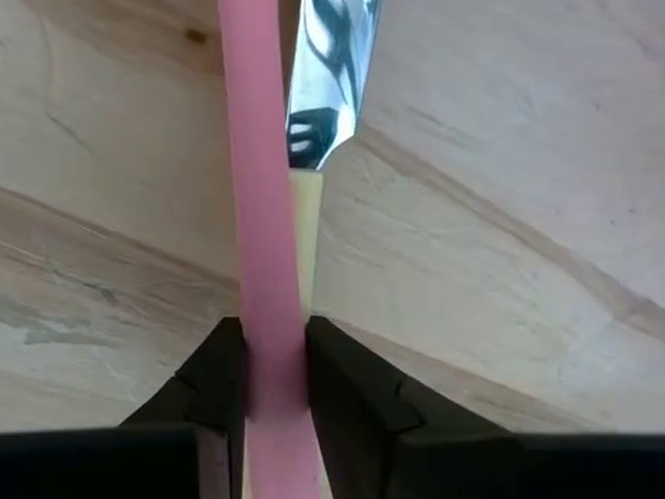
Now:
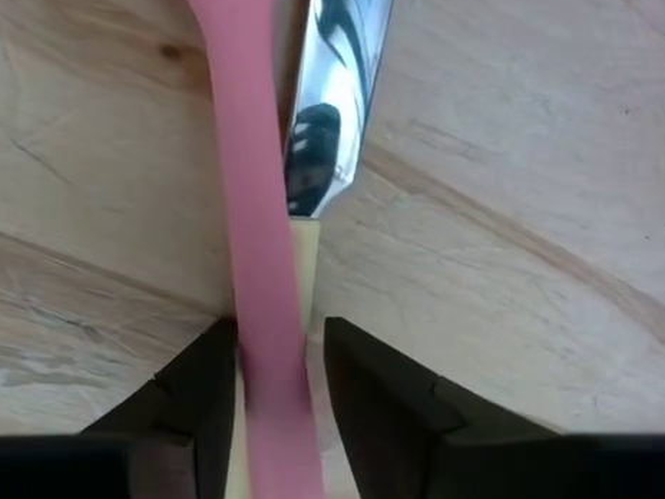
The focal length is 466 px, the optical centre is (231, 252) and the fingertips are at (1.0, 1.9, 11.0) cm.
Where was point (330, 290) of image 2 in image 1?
[327, 263]
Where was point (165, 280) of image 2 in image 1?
[181, 248]
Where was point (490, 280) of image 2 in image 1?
[473, 258]
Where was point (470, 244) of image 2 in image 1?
[456, 225]
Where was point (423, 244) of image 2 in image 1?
[414, 223]
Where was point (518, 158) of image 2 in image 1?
[501, 145]
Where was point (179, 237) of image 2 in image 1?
[195, 209]
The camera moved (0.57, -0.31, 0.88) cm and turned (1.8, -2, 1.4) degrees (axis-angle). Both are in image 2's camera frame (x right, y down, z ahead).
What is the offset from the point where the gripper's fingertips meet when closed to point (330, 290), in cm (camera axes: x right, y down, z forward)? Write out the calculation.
In image 1: (327, 263)
Lens distortion: small
With the camera's turn undone = (327, 263) rotated by (-1.8, 2, -1.4) degrees = (345, 275)
Disparity in x = 345 - 330 = 15 px
Pixels from centre = 345 - 231 = 114 px
Depth = (focal length * move right - pixels from centre * move ahead) / disparity = (466 * 0.57 - 114 * 0.88) / 15 = (265.62 - 100.32) / 15 = 165.3 / 15 = 11.0 cm
Right of the camera = (x - centre x) * depth / focal length = (330 - 231) * 11.0 / 466 = 2.3 cm
Down from the camera = (y - centre y) * depth / focal length = (290 - 252) * 11.0 / 466 = 0.9 cm
From the fingertips = (right, down, depth) - fingertips = (2.3, 0.9, 11.0) - (1.0, 1.9, 11.0) = (1.3, -1.0, 0.0) cm
Between the fingers? yes
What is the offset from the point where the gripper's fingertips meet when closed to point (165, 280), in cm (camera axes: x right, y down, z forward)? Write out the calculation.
In image 1: (181, 248)
Lens distortion: small
With the camera's turn undone = (181, 248) rotated by (-1.8, 2, -1.4) degrees = (197, 264)
Disparity in x = 197 - 165 = 32 px
Pixels from centre = 197 - 231 = -34 px
Depth = (focal length * move right - pixels from centre * move ahead) / disparity = (466 * 0.57 - (-34) * 0.88) / 32 = (265.62 - (-29.92)) / 32 = 295.54 / 32 = 9.2 cm
Right of the camera = (x - centre x) * depth / focal length = (165 - 231) * 9.2 / 466 = -1.3 cm
Down from the camera = (y - centre y) * depth / focal length = (280 - 252) * 9.2 / 466 = 0.6 cm
From the fingertips = (right, down, depth) - fingertips = (-1.3, 0.6, 9.2) - (1.0, 1.9, 11.0) = (-2.3, -1.3, -1.8) cm
Between the fingers? no
